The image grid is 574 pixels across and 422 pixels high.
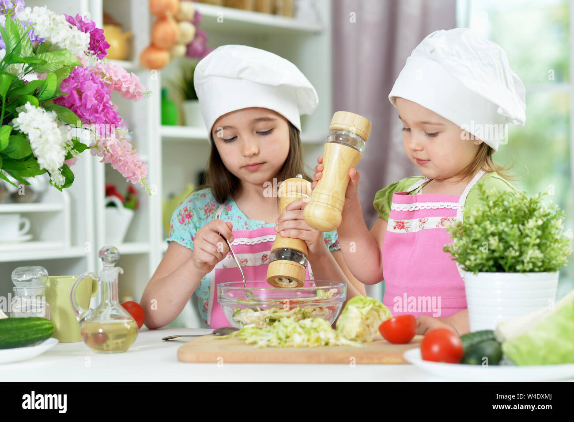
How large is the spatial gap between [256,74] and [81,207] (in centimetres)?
123

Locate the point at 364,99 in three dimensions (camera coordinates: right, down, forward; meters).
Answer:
(0.34, -0.48, 2.62)

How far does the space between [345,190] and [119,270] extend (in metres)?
0.36

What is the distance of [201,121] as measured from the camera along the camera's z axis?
2.57 meters

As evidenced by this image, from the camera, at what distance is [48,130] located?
2.61 ft

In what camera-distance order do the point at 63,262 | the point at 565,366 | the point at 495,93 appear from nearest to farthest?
1. the point at 565,366
2. the point at 495,93
3. the point at 63,262

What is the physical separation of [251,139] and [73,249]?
119 cm

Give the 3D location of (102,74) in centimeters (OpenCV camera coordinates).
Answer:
(-30, -22, 97)

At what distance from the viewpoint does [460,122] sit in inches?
41.0

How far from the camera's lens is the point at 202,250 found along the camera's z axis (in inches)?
44.3

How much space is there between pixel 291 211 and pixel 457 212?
31 centimetres

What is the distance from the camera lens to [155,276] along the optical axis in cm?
137

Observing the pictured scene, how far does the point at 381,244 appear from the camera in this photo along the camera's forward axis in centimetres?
130

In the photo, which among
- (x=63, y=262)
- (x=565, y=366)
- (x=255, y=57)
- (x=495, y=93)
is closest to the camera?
(x=565, y=366)

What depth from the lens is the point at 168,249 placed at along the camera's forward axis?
1435mm

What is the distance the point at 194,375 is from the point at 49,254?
5.30 feet

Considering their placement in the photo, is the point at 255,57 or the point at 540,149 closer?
the point at 255,57

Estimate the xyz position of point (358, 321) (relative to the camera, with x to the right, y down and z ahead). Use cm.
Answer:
(10, 15, 83)

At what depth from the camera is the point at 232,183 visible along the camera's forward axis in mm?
1509

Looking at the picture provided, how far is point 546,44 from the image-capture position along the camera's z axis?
241cm

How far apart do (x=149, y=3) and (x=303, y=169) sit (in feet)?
4.21

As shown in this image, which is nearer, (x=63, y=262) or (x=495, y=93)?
(x=495, y=93)
